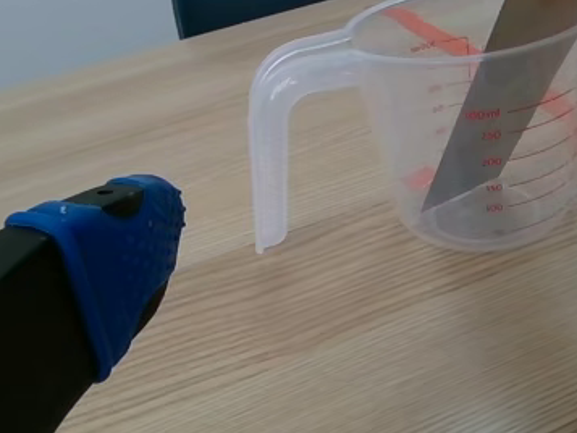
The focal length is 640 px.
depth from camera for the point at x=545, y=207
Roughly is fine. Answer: 0.23 m
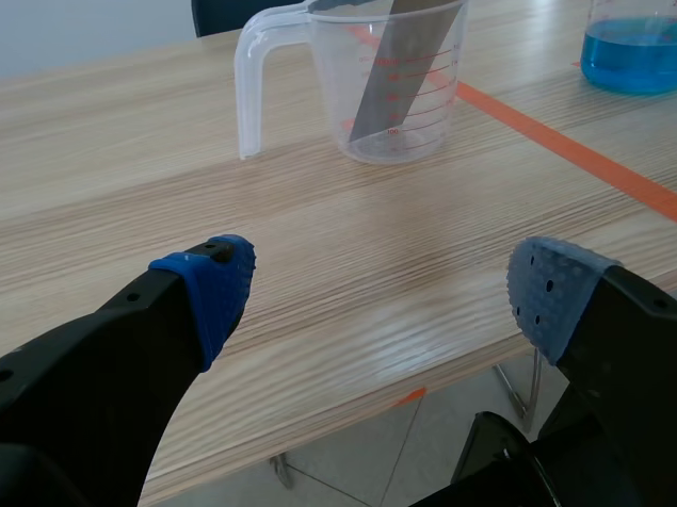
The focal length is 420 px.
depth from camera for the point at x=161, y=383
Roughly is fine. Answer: 0.09 m
